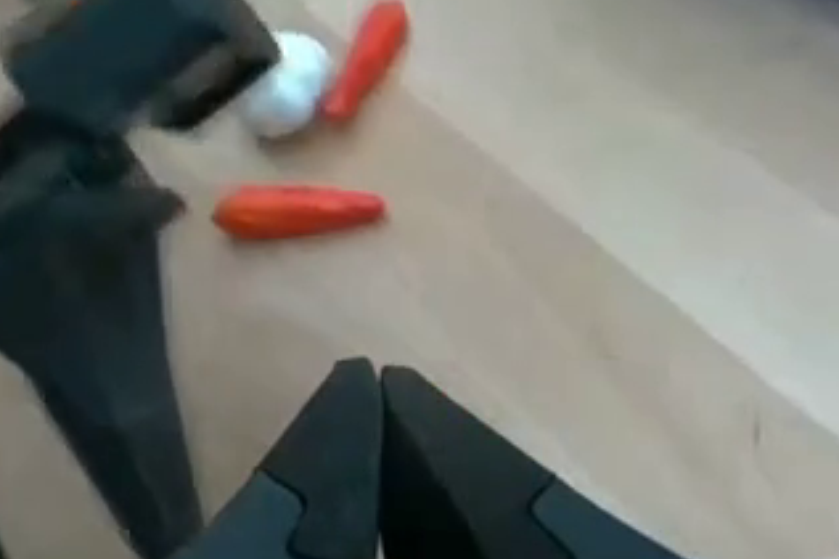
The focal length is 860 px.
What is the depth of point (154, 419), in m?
0.163
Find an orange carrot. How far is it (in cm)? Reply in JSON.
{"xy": [385, 30], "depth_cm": 30.0}
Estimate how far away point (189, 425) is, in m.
0.248
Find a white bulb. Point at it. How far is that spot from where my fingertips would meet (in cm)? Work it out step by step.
Where the fingertips would meet: at (382, 393), depth ~ 10.9 cm
White bulb: at (284, 96), depth ~ 28.3 cm
Ahead = object depth - fingertip depth = 28.3 - 10.9 = 17.4 cm
Right of the fingertips ~ -1.5 cm
Down from the fingertips ~ -6.8 cm
Straight-line distance = sqrt(ahead**2 + right**2 + down**2) = sqrt(17.4**2 + (-1.5)**2 + (-6.8)**2) = 18.7 cm
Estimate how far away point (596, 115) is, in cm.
26.1
